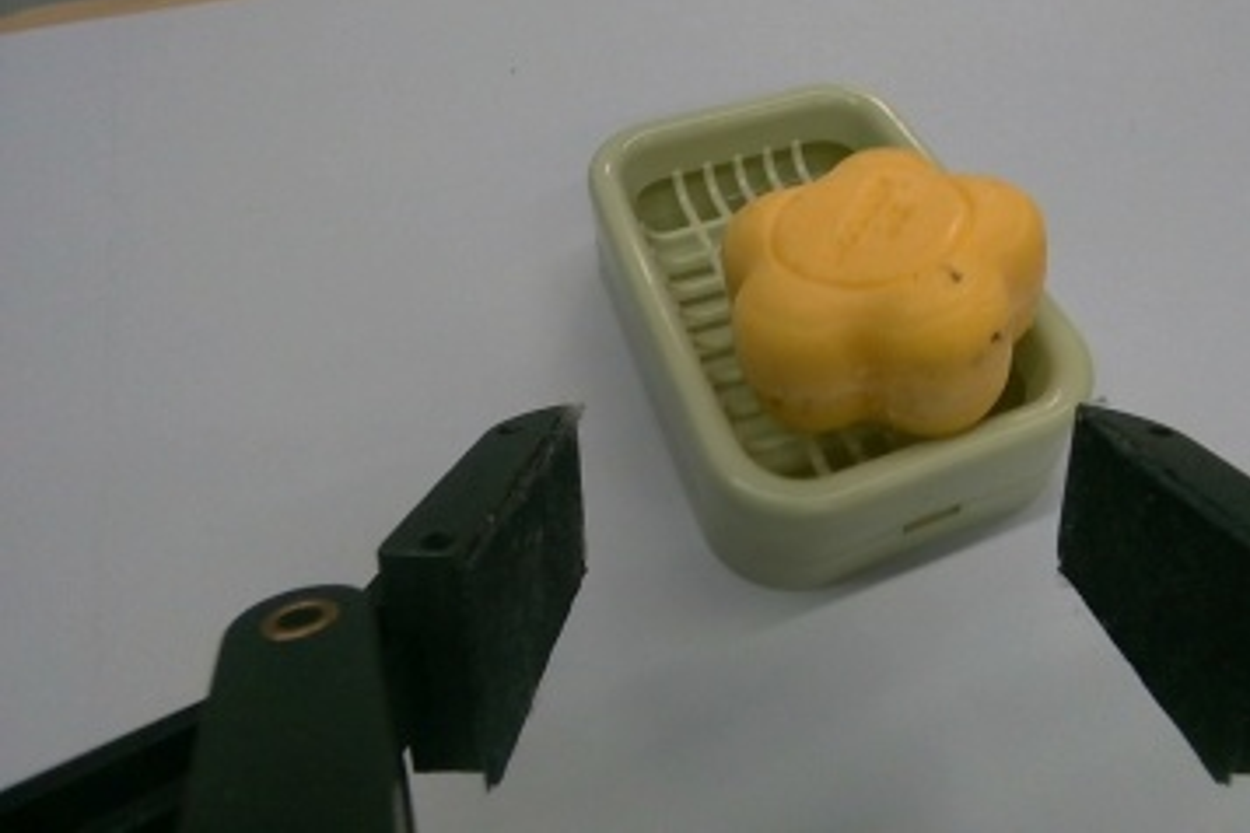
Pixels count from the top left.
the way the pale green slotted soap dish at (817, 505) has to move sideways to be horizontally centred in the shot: left.
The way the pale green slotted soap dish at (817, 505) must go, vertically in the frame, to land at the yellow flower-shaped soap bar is up.
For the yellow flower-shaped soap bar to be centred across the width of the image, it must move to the left.
